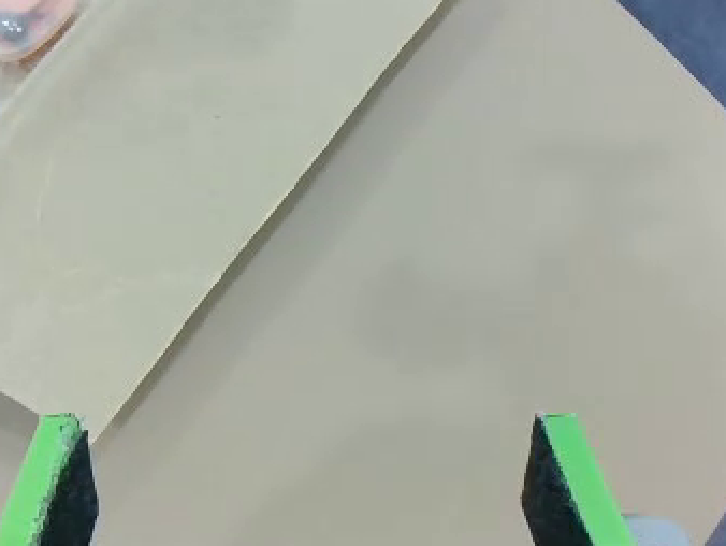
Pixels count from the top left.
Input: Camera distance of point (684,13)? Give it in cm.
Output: Looks like 148.4 cm.
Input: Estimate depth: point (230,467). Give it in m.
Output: Its depth is about 0.383 m.
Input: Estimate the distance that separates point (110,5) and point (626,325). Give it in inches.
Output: Close to 12.8 in.
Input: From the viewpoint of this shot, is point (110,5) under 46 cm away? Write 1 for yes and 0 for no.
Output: 1
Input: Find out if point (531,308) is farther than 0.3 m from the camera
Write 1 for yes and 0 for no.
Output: 1
